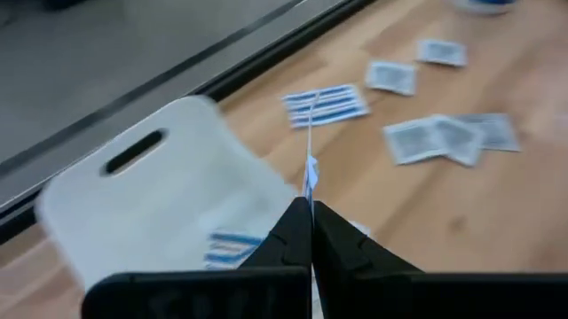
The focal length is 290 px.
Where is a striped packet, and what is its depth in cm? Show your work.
Location: (340, 105)
Endpoints: (288, 113), (362, 99)
Size in the image = sqrt((362 - 288)**2 + (113 - 99)**2) = 75 px
Actual size ~ 8.9 cm
Depth = focal length * actual size / size in the image = 290 * 8.9 / 75 = 34.4 cm
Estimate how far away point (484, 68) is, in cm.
36.7
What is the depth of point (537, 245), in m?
0.246
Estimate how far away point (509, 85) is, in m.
0.350
